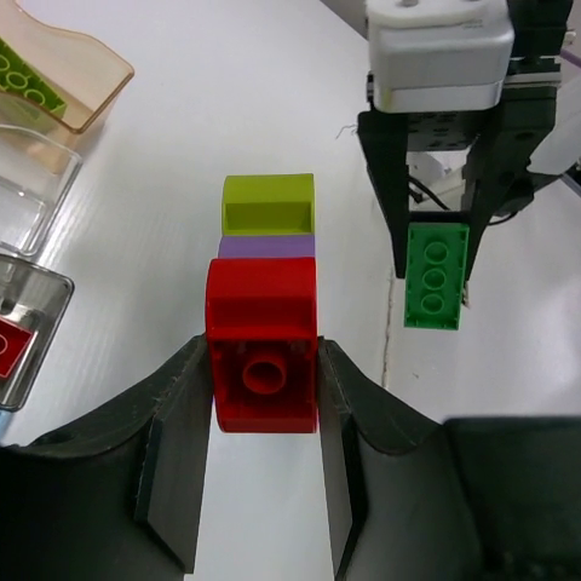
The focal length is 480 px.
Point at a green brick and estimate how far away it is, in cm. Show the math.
Pixel: (436, 245)
Opposite edges: (407, 274), (464, 277)
Span in pixels = sqrt((464 - 407)^2 + (277 - 274)^2) = 57 px
Physical span ≈ 3.1 cm
Depth = focal length * physical span / span in pixels = 480 * 3.1 / 57 = 26.1 cm
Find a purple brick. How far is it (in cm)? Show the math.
Pixel: (235, 247)
Opposite edges: (219, 246), (314, 246)
Span in pixels = 314 - 219 = 95 px
Physical span ≈ 3.0 cm
Depth = focal length * physical span / span in pixels = 480 * 3.0 / 95 = 15.2 cm
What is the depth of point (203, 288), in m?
0.40
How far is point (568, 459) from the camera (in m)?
0.03
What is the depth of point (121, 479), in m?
0.06
